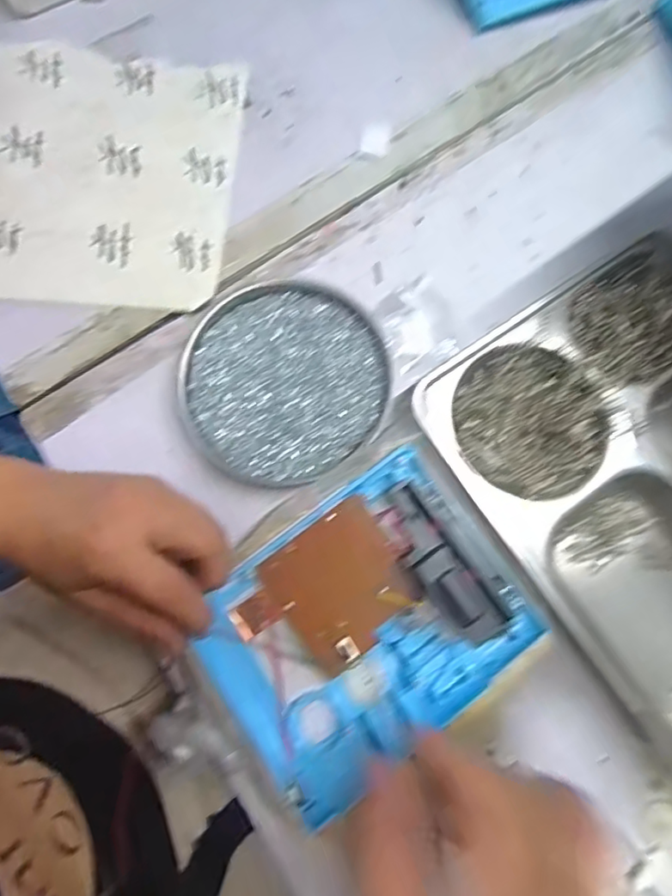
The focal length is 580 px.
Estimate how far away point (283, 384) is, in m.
0.38
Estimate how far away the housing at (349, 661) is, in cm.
31.2
